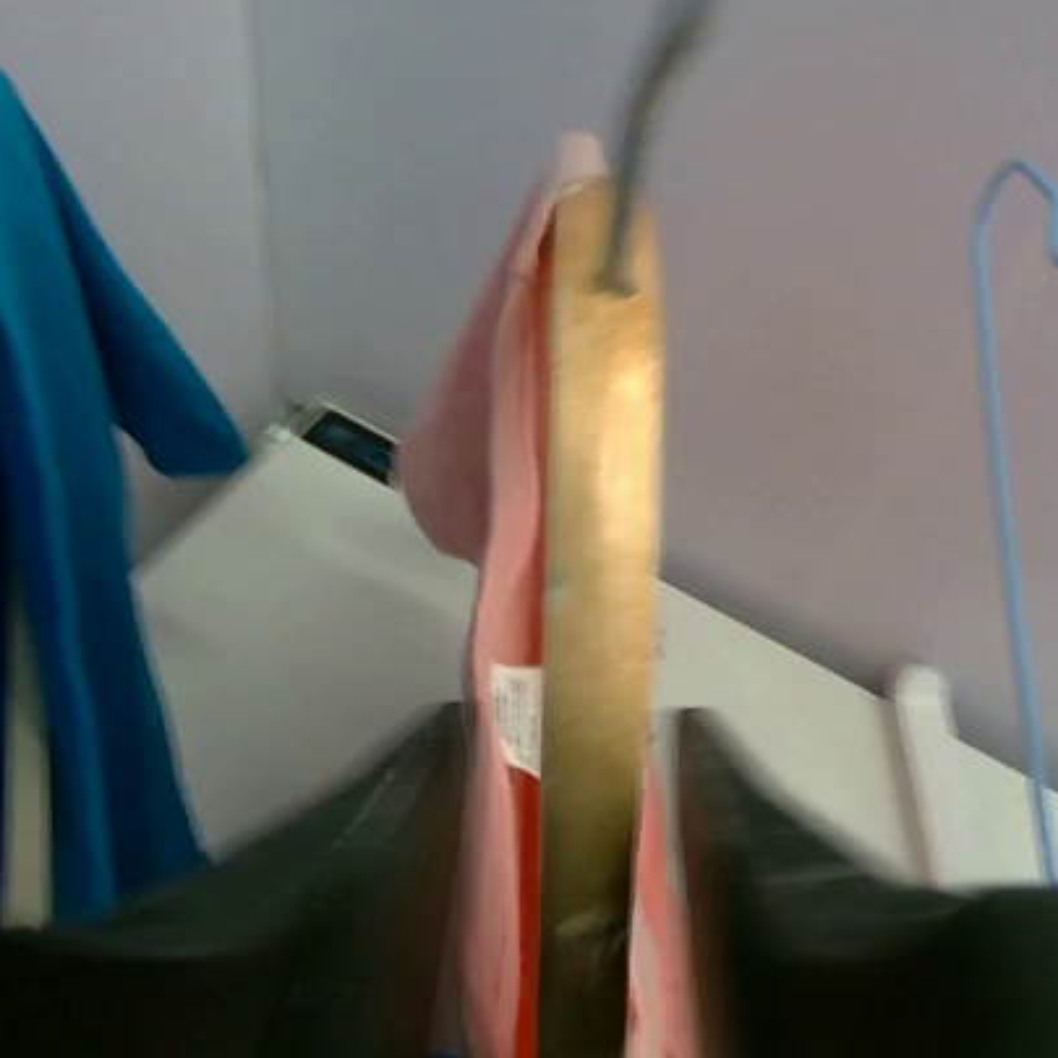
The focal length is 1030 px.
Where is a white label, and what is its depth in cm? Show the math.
Location: (515, 685)
Endpoints: (517, 667), (517, 766)
Size in the image = 766 - 667 = 99 px
Actual size: about 1.2 cm
Distance from the camera = focal length * actual size / size in the image = 1030 * 1.2 / 99 = 12.5 cm
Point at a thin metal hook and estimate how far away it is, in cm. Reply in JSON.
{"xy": [680, 50], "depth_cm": 42.1}
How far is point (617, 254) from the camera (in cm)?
11.5
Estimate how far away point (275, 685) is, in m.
0.57
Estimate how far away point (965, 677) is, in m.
0.62
